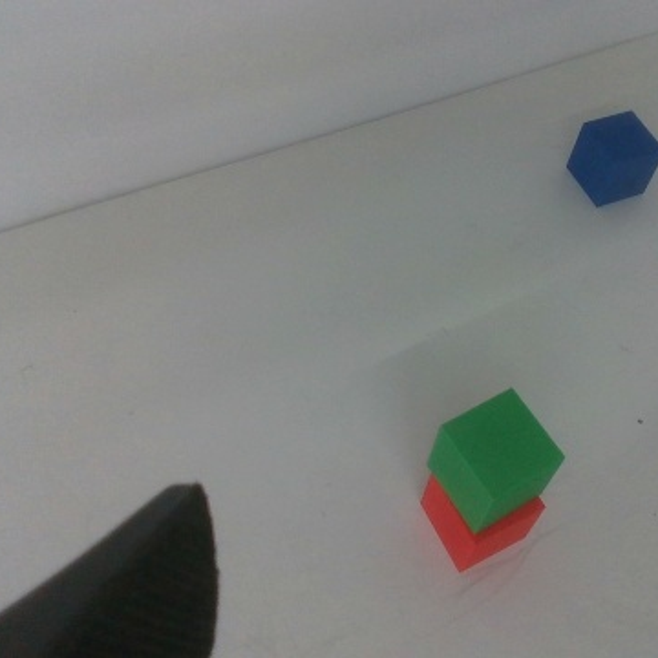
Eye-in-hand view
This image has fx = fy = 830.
Would turning the camera to the right make the blue cube at column 616, row 154 drift toward the edge of the frame? no
Seen by the camera, which item is not farther left, the green cube at column 494, row 459 or the blue cube at column 616, row 154? the blue cube
Which side edge of the image is the green cube at column 494, row 459 close to, left or right? right
